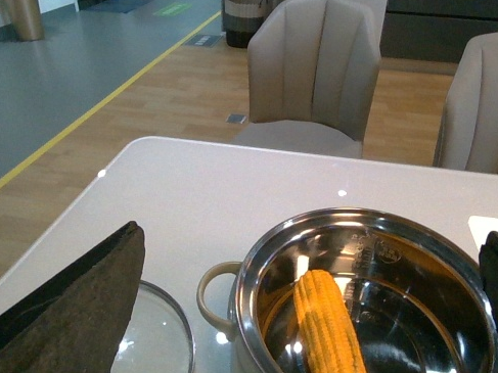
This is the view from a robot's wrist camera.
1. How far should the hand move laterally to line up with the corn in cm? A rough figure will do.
right 4 centimeters
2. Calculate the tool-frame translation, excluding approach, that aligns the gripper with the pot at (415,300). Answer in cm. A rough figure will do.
right 14 centimeters / down 28 centimeters
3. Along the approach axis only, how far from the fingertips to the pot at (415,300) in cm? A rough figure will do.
21 centimeters
